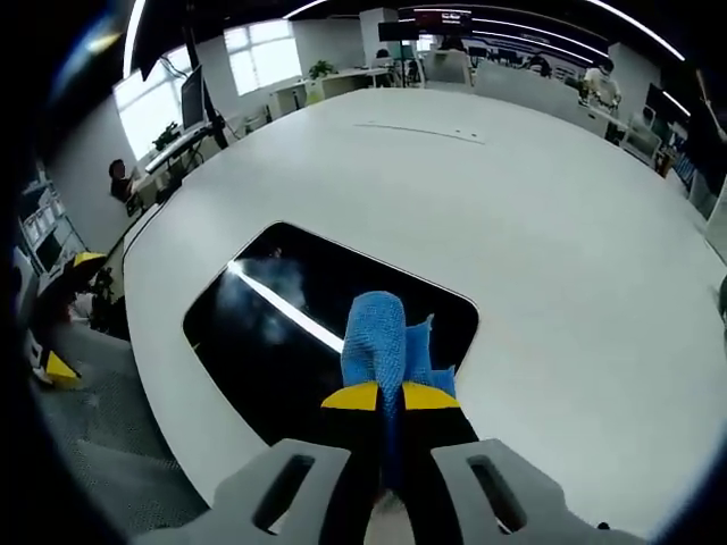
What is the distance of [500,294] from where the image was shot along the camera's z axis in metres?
0.16

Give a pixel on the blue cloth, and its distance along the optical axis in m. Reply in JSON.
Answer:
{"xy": [382, 341], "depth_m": 0.113}

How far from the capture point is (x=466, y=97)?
0.64 m

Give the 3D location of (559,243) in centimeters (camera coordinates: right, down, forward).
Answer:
(17.9, -3.3, 18.3)

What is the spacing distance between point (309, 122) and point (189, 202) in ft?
1.29

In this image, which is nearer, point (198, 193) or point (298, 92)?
point (198, 193)

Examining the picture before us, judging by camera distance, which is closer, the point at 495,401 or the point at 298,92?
the point at 495,401

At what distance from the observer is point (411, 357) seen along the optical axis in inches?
4.45

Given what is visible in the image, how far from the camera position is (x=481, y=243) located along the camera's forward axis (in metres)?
0.19

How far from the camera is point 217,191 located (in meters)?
0.35

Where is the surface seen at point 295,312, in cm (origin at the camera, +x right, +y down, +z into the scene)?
(-5.8, 2.6, 16.6)

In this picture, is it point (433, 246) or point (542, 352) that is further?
point (433, 246)

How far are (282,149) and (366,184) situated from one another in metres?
0.28

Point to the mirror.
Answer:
(284,330)

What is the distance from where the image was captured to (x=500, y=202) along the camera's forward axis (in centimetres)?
22.8

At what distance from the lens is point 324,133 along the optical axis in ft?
1.47

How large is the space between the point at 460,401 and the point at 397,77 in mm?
4411

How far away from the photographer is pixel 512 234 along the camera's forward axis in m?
0.20

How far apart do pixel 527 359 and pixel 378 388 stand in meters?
0.10
